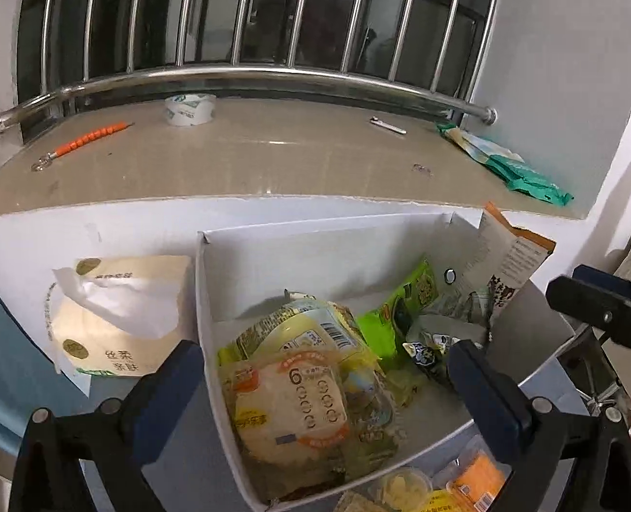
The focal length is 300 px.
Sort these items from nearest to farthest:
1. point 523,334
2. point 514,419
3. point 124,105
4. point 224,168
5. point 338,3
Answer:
point 514,419
point 523,334
point 224,168
point 338,3
point 124,105

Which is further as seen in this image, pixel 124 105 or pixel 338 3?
pixel 124 105

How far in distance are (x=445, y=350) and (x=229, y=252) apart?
0.203 metres

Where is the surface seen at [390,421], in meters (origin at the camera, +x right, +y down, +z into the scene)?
(0.054, 0.123, 0.190)

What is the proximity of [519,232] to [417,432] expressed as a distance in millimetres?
206

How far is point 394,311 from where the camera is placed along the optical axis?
281 millimetres

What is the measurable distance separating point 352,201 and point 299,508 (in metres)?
0.296

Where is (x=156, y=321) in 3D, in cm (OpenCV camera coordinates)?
(-11.8, 4.8, 19.5)

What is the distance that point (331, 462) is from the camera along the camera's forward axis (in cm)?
15.6

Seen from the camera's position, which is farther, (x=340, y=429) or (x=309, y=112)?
(x=309, y=112)

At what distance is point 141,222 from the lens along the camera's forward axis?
0.268 m

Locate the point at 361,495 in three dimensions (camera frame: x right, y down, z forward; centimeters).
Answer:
(3.3, 18.5, 17.2)

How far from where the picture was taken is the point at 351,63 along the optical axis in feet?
2.004

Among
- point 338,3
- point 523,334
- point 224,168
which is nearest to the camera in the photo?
point 523,334

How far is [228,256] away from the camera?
0.247 meters

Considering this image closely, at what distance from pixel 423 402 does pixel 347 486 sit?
17.6cm

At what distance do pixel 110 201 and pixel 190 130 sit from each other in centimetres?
23.9

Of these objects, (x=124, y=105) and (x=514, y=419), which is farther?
(x=124, y=105)

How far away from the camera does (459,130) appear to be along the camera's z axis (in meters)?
0.624

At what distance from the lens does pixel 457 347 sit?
9.6 cm

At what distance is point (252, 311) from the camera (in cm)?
29.7

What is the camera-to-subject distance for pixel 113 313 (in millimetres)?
186

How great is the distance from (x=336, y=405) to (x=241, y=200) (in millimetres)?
207
